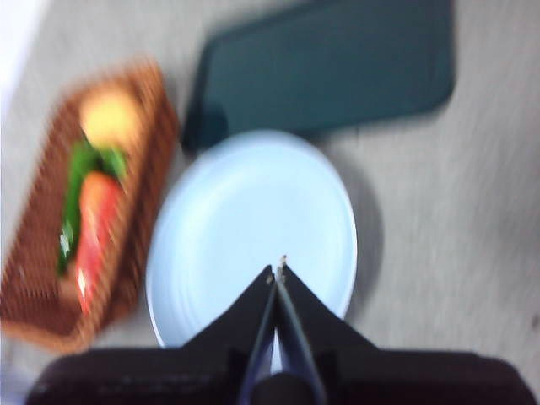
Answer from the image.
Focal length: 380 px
Along the gripper's pointing direction, the blue plate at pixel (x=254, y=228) lies ahead of the fingertips by nineteen centimetres.
Measured left/right from the fingertips, the blue plate sits two centimetres left.
